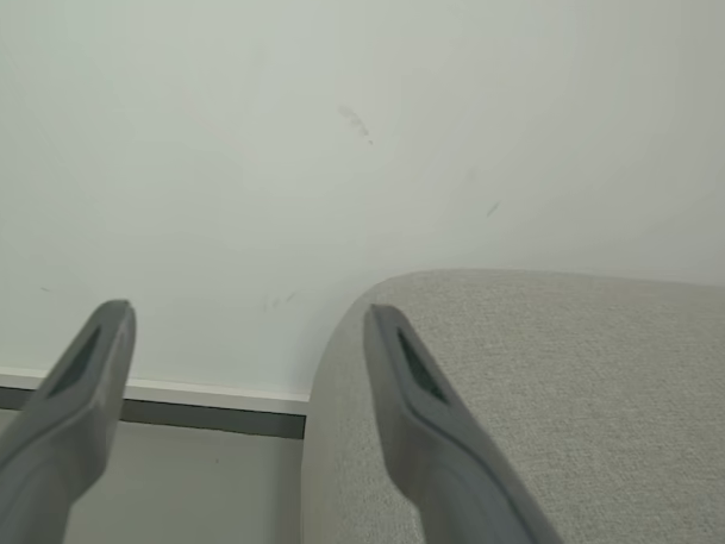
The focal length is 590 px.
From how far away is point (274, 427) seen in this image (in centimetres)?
78.8

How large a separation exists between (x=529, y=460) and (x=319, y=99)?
1.369 feet

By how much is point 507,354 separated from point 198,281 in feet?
1.328

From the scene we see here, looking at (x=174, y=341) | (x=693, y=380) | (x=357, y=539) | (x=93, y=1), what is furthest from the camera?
(x=174, y=341)

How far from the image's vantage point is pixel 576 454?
1.083ft

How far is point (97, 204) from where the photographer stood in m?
0.633

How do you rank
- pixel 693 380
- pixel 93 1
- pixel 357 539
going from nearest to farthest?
pixel 357 539, pixel 693 380, pixel 93 1

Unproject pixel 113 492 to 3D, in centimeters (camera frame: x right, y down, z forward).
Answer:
(-30.0, 26.8, 66.4)

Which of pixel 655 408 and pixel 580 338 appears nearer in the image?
pixel 655 408

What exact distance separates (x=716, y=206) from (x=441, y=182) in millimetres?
301

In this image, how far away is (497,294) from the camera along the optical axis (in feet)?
1.600

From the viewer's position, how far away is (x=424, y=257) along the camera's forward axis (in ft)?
2.292

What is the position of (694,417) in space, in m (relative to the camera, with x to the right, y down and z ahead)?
(0.182, 0.081, 0.356)

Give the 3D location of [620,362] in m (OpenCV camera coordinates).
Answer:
(0.161, 0.058, 0.401)

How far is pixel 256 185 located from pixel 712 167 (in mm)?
484

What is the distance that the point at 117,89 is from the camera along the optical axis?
1.912 feet

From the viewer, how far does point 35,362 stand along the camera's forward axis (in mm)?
716

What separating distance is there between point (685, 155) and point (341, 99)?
14.40 inches

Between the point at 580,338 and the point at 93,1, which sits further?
the point at 93,1

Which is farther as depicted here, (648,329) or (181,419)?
(181,419)

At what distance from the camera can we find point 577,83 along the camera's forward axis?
62.9 centimetres

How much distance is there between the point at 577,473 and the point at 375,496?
10.8cm

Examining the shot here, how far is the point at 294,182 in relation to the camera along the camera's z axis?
0.645 metres
